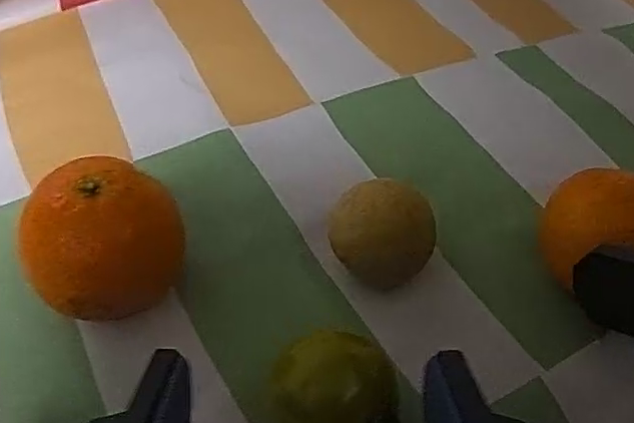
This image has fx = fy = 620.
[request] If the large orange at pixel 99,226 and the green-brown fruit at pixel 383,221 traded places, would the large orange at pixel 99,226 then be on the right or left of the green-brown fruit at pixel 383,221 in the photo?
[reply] right
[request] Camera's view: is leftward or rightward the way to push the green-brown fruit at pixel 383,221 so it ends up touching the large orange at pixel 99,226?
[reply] leftward
